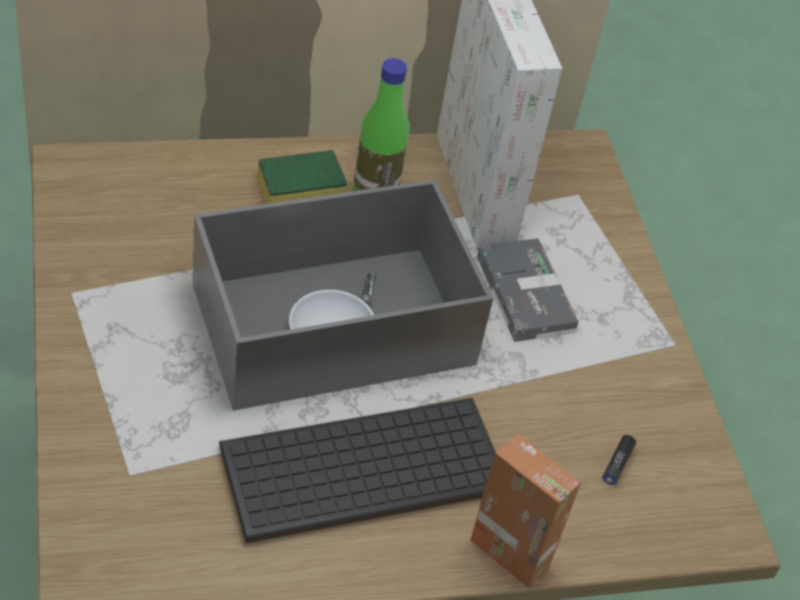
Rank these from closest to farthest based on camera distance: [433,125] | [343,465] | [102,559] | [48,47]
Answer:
[102,559] → [343,465] → [48,47] → [433,125]

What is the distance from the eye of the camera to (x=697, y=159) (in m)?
3.049

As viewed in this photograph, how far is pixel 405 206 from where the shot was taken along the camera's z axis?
1.774m

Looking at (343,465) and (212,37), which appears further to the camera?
(212,37)

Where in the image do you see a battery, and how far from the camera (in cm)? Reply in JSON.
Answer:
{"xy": [619, 459], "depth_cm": 164.0}

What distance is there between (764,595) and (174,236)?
1162 millimetres

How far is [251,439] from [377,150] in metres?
0.413

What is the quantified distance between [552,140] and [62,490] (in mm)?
865

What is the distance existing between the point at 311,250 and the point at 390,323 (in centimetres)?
21.0

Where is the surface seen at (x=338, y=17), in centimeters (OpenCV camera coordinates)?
(-8.4, -38.8, 198.2)

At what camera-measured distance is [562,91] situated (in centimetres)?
215.8

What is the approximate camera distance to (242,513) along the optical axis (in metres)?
1.534

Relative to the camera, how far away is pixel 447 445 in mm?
1624

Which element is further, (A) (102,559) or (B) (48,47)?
(B) (48,47)

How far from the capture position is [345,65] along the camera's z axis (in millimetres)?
2047

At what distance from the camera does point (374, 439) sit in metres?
1.617

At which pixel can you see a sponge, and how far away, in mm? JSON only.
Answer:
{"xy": [300, 176], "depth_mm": 1864}

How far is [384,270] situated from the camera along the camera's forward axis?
5.948ft

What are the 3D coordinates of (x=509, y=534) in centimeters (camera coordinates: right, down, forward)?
(11.4, 24.5, 150.4)
